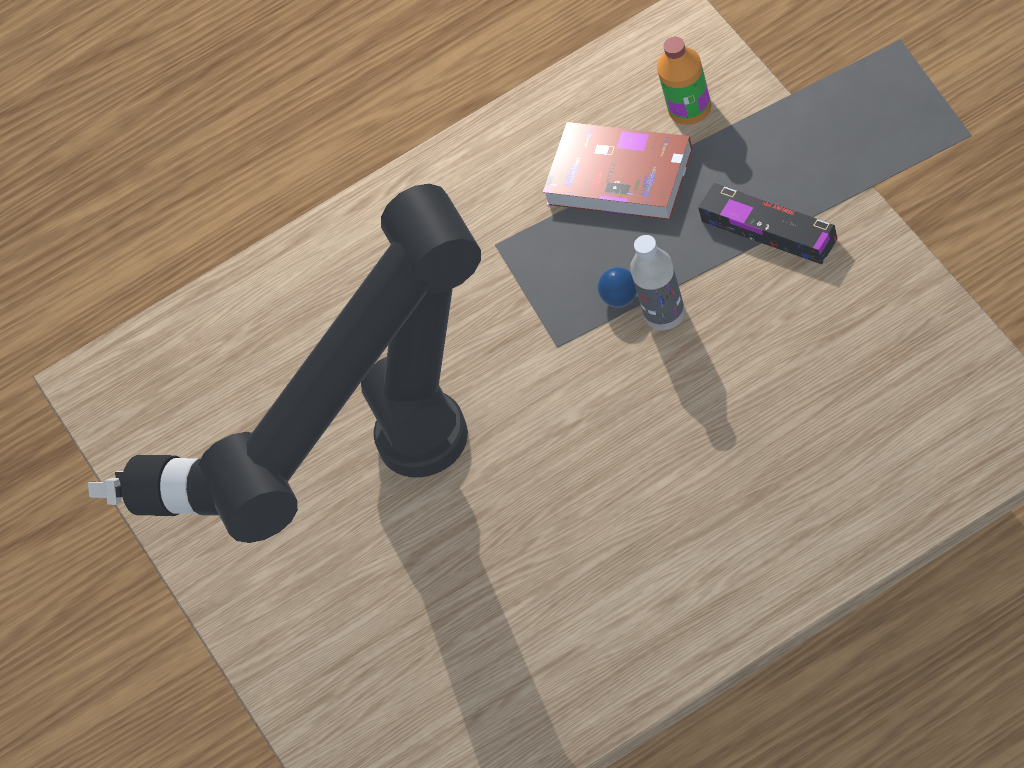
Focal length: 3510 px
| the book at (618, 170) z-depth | 5.02 metres |
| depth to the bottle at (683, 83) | 5.00 metres |
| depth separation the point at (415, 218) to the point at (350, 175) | 1.55 metres |
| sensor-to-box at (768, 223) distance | 4.91 metres |
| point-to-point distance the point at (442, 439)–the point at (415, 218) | 0.40 metres |
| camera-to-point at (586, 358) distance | 4.89 metres |
